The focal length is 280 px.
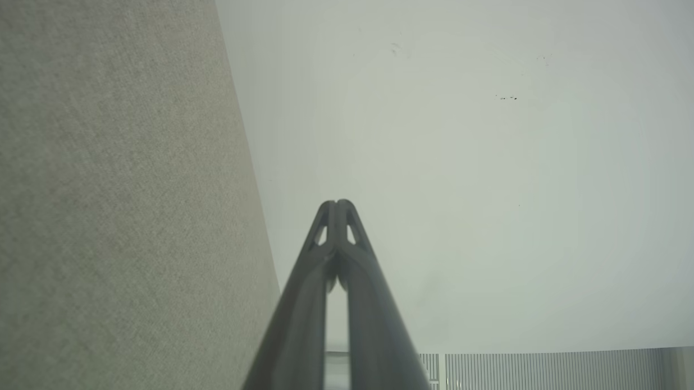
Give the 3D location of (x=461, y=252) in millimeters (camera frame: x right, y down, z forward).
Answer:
(346, 174, 834)

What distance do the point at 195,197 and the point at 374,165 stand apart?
0.484 meters

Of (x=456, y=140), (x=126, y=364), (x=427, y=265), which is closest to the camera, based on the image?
(x=126, y=364)

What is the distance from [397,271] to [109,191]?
849mm

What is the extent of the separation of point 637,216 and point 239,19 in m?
1.070

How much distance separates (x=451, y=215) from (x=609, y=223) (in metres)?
0.434

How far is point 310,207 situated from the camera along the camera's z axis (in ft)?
2.480

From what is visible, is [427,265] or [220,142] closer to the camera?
[220,142]

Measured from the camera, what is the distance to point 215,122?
28.1 cm

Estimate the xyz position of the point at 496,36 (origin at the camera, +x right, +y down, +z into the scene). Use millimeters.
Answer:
(284, -302, 504)

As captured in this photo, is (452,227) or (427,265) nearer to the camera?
(452,227)

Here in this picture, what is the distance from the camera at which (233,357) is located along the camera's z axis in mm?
329

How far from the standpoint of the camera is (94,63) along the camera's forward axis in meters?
0.143

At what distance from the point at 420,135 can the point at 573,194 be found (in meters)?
0.453

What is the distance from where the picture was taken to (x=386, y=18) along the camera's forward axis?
0.491 meters

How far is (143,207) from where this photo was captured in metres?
0.183

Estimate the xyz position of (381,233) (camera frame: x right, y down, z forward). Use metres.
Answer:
(0.101, 0.113, 0.809)

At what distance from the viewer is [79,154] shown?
0.137m

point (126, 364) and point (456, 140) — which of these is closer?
point (126, 364)

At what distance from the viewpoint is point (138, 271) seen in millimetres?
181

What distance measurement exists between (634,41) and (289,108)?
0.702m

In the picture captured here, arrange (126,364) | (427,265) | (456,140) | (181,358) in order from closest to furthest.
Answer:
(126,364) → (181,358) → (456,140) → (427,265)

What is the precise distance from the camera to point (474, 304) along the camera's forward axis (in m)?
0.925
